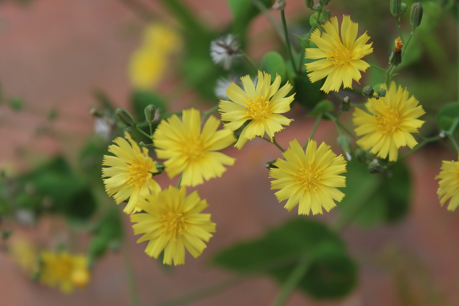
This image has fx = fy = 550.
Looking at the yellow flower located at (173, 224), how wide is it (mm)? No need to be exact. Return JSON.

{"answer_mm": 14}

